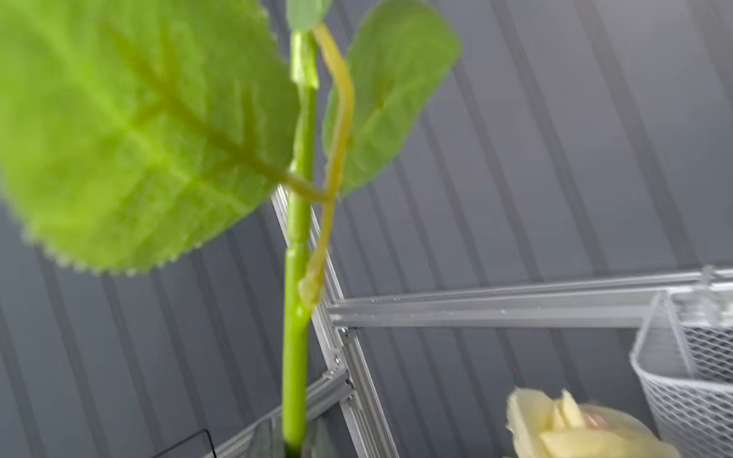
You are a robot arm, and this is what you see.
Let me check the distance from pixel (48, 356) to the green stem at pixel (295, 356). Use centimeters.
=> 47.3 cm
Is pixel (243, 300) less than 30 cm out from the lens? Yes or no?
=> no
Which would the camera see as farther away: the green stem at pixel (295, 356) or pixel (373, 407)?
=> pixel (373, 407)
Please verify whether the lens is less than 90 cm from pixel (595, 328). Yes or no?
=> yes
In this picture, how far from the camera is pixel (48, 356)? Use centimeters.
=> 40.7 cm
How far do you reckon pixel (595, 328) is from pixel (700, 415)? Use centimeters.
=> 17.8 cm
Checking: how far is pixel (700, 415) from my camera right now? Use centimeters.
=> 25.5 cm
